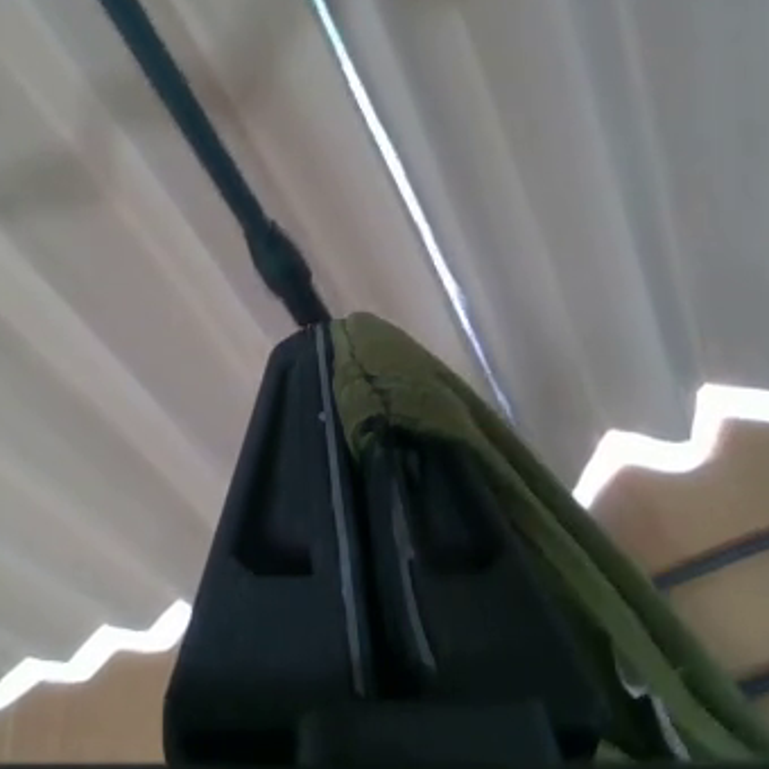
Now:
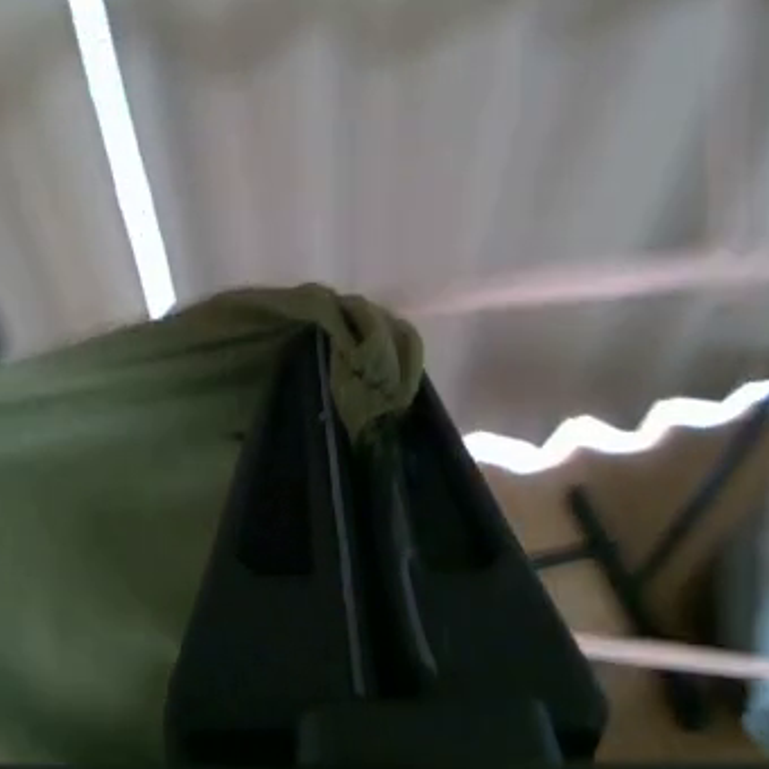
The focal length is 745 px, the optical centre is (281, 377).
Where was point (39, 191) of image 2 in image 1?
[304, 170]
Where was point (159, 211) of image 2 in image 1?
[420, 151]
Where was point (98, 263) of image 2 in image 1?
[372, 226]
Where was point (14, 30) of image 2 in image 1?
[254, 13]
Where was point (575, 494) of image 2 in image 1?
out of view
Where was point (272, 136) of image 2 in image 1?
[518, 32]
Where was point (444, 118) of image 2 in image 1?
out of view
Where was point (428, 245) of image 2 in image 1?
[725, 100]
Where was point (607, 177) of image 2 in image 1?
out of view
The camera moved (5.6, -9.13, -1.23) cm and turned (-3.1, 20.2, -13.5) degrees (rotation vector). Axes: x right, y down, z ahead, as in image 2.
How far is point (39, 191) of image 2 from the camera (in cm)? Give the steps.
Same point in image 1: (304, 170)
Lens distortion: small
With the camera's turn undone = (304, 170) rotated by (3.1, -20.2, 13.5) degrees = (91, 96)
Disparity in y = 96 − 191 = -95 px
Pixels from centre = 96 − 377 = -281 px
Depth = (focal length × move down − pixels from centre × move ahead) ÷ disparity = (745 × (-9.13) − (-281) × (-1.23)) ÷ (-95) = (-6801.85 − 345.63) ÷ (-95) = -7147.48 ÷ (-95) = 75.2 cm
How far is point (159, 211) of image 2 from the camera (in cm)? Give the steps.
Same point in image 1: (420, 151)
Lens distortion: small
With the camera's turn undone = (420, 151) rotated by (3.1, -20.2, 13.5) degrees = (211, 118)
Disparity in y = 118 − 211 = -93 px
Pixels from centre = 118 − 377 = -259 px
Depth = (focal length × move down − pixels from centre × move ahead) ÷ disparity = (745 × (-9.13) − (-259) × (-1.23)) ÷ (-93) = (-6801.85 − 318.57) ÷ (-93) = -7120.42 ÷ (-93) = 76.6 cm
